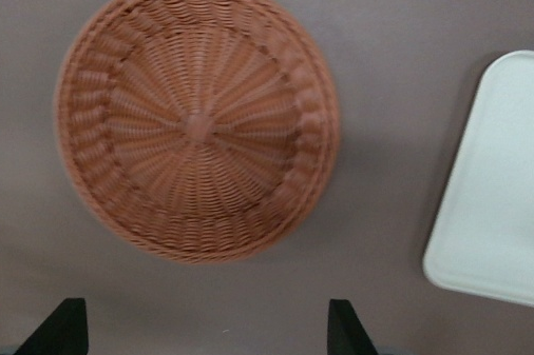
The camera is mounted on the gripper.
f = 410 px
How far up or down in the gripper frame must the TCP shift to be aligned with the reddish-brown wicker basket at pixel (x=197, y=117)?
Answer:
Up by 2.6 inches.
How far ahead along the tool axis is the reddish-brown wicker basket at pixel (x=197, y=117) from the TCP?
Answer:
About 12.0 inches.
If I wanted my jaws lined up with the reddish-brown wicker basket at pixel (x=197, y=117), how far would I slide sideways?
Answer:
Left by 1.3 inches.
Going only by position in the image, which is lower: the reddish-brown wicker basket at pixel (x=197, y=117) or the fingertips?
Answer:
The fingertips.
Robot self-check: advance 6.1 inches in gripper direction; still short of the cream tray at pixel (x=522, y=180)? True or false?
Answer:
True.
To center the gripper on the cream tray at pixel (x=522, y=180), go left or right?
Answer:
Right.
